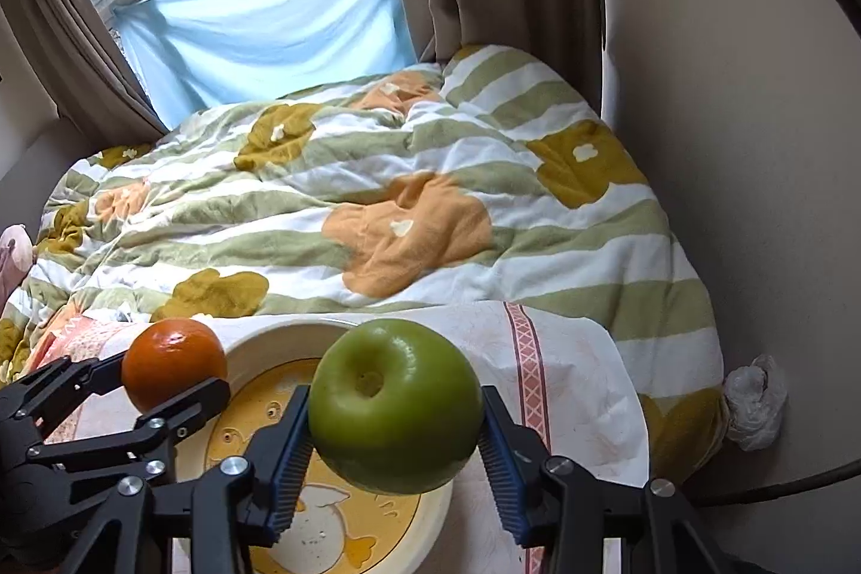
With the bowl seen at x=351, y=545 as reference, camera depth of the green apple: closer.
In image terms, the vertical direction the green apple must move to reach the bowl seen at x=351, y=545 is down.
